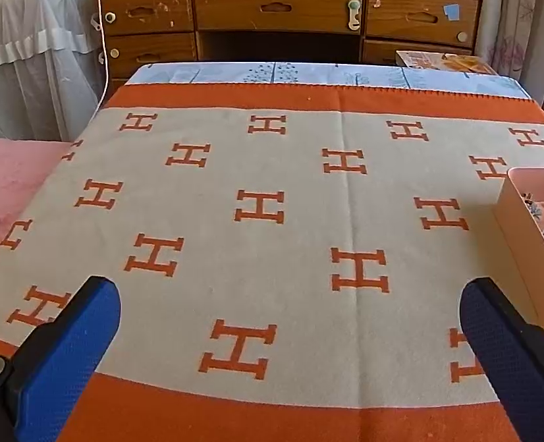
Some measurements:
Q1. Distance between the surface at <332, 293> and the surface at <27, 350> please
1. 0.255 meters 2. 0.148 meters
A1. 1. 0.255 meters

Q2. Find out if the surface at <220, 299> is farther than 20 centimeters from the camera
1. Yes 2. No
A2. 1. Yes

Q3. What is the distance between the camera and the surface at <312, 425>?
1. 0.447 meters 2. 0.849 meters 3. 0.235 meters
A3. 3. 0.235 meters

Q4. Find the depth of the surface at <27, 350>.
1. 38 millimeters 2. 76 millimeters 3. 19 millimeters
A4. 2. 76 millimeters

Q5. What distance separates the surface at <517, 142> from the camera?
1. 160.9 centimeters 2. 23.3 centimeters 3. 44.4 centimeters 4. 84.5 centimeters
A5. 3. 44.4 centimeters

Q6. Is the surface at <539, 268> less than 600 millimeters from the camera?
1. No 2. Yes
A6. 2. Yes

